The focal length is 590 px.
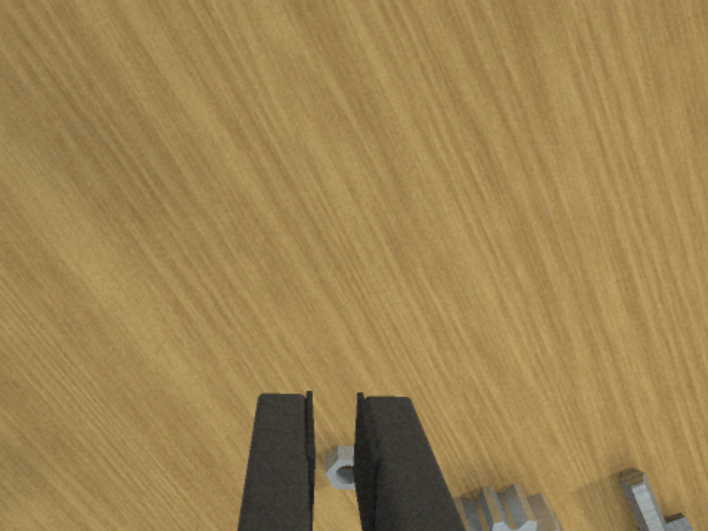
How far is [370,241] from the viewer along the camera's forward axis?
0.545ft

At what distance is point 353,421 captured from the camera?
0.193 meters

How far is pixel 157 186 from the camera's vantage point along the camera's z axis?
0.155 metres

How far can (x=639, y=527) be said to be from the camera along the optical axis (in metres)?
0.216

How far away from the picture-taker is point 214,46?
0.463 feet

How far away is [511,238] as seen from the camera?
16.9cm

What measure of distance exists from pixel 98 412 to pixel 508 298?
0.134m

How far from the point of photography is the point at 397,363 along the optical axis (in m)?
0.184

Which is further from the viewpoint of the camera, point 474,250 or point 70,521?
point 70,521

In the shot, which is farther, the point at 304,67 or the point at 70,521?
the point at 70,521

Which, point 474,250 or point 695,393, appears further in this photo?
point 695,393

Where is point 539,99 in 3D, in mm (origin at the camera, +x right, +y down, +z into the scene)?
(47, -42, 153)

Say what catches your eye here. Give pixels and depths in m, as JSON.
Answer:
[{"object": "nut", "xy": [337, 472], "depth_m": 0.198}, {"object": "hex key", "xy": [648, 505], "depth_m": 0.206}]

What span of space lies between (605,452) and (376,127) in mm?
137

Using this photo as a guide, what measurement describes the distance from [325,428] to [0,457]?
11.0 cm

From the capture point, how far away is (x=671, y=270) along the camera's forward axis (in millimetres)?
177

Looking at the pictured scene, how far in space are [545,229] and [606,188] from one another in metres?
0.019

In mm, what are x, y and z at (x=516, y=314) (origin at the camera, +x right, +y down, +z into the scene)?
(48, 15, 180)
